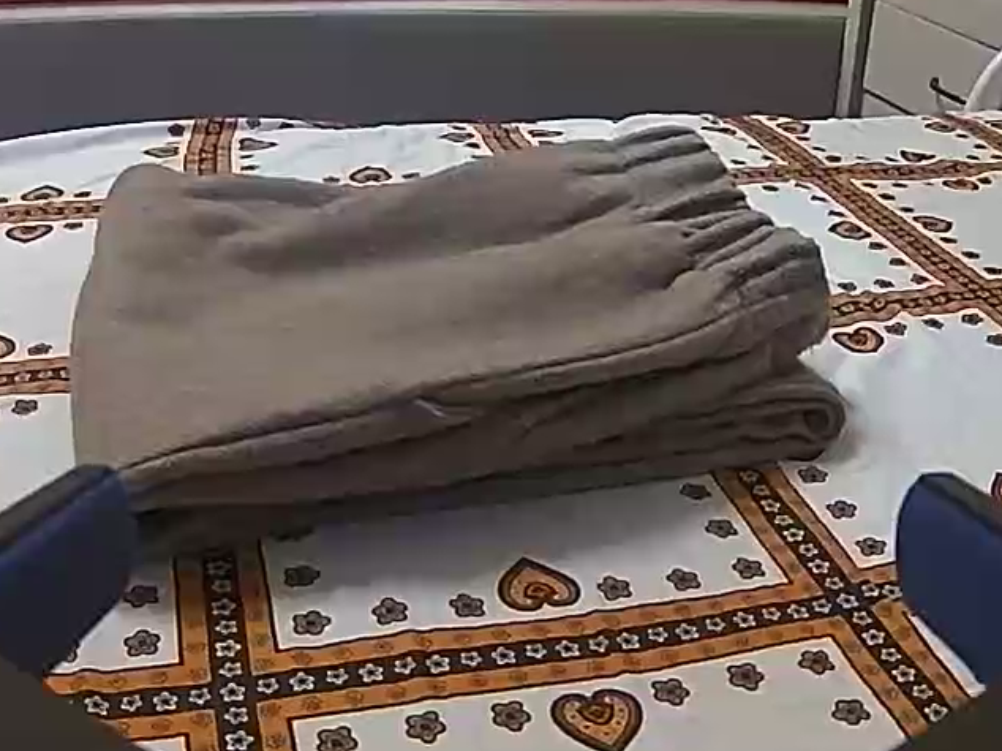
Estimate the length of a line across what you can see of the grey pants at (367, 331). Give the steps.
True span: about 30.1 cm
Edge pixels: (69, 372), (826, 270)
Span in pixels = sqrt((826 - 69)^2 + (372 - 270)^2) = 764 px
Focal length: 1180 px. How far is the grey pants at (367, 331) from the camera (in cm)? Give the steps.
Distance from the camera = focal length * true span / span in pixels = 1180 * 30.1 / 764 = 46.5 cm
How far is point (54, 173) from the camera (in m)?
0.693
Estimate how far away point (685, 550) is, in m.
0.396
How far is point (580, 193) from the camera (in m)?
0.544
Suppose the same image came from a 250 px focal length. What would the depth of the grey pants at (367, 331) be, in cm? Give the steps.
Distance from the camera = focal length * true span / span in pixels = 250 * 30.1 / 764 = 9.8 cm
